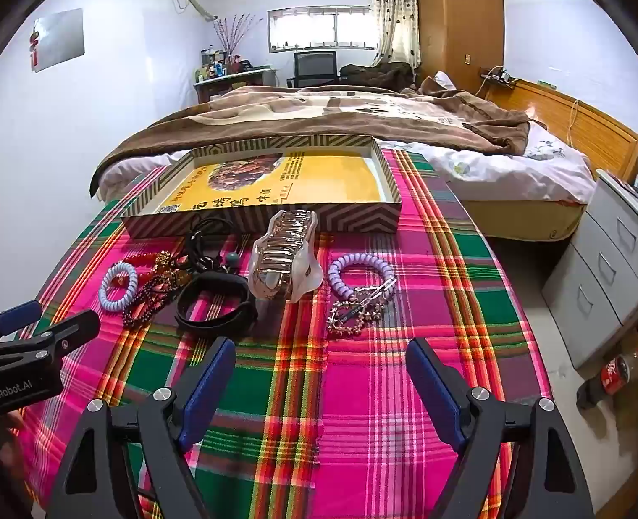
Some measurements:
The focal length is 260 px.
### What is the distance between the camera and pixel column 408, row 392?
13.6 centimeters.

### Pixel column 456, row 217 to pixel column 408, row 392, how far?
21.8 centimeters.

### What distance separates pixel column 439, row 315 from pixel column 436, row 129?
87.1 centimeters.

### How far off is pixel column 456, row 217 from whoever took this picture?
27.2 centimeters.

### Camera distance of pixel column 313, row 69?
211.5 centimeters.

